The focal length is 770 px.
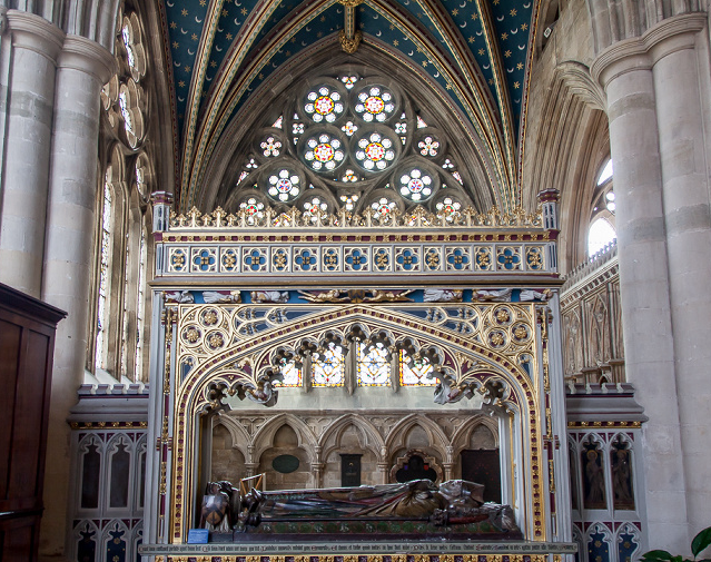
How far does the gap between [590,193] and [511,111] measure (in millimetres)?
2440

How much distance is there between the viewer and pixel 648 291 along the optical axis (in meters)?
7.90

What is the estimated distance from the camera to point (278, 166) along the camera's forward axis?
1830 cm

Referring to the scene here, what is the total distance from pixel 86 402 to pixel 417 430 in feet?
29.8

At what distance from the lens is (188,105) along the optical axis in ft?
52.3

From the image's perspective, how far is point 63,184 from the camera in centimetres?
802

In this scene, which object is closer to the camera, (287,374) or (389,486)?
(389,486)

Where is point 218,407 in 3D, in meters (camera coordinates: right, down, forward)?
(-1.31, 1.22, 7.40)

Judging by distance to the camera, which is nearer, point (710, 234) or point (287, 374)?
point (710, 234)

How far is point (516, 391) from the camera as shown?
275 inches

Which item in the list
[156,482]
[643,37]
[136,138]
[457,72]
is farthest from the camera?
[457,72]

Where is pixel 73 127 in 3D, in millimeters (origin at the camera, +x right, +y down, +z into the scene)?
(-2980, -1626, 8162)

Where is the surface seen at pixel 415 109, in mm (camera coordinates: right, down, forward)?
(1449, -4133, 18677)

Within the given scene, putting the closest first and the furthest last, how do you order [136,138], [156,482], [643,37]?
[156,482]
[643,37]
[136,138]

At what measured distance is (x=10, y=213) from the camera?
24.5ft

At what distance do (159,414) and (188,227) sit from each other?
1.72m

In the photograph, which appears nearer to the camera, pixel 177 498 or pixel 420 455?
pixel 177 498

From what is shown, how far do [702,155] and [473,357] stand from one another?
10.8 ft

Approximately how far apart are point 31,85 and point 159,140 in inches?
309

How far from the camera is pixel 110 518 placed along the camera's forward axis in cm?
722

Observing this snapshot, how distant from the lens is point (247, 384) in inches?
276

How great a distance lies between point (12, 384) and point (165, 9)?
34.3ft

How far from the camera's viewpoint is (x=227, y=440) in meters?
15.6
